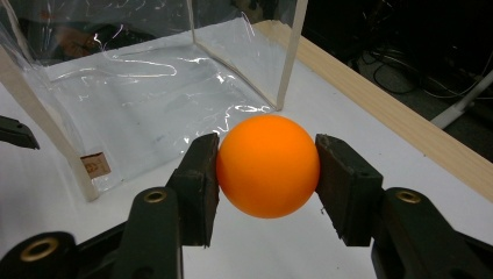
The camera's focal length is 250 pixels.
To fit around the small tan label, the fingers should spread 1.7cm.
